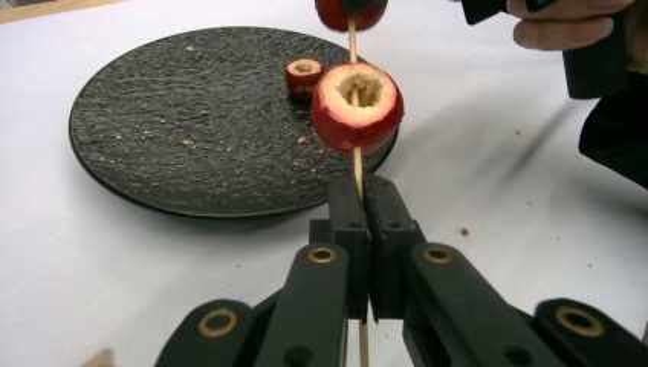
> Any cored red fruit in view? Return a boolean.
True
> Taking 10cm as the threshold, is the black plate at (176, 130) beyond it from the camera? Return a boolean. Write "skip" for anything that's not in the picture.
True
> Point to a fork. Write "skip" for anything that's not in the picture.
skip
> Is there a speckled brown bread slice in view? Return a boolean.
False
